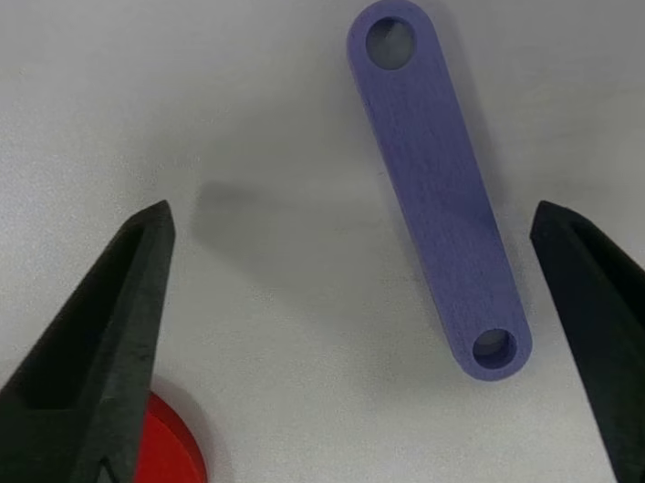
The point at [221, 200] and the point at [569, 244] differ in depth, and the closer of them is the point at [569, 244].
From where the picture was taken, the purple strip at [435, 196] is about thirteen centimetres away.
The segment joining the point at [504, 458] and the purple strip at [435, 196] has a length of seven centimetres.
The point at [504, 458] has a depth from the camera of fifteen centimetres.
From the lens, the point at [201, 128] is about thirteen centimetres away.
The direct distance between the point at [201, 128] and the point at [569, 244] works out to eight centimetres.
